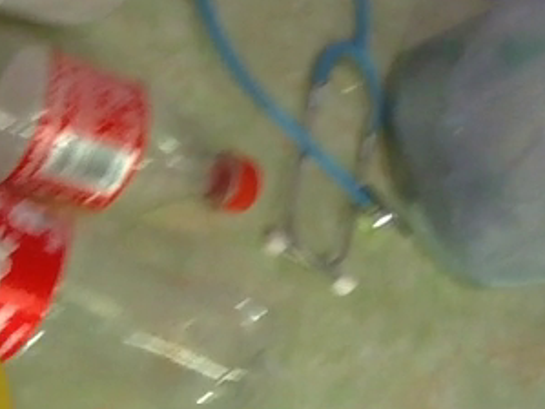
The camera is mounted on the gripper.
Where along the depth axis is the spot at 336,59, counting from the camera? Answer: 502 millimetres
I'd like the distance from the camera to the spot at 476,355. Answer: 552 millimetres
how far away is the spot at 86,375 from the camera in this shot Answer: 338 millimetres
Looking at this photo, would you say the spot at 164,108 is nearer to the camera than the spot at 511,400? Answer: yes
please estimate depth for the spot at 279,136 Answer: 455 millimetres
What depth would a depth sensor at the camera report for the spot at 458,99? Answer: 483 millimetres
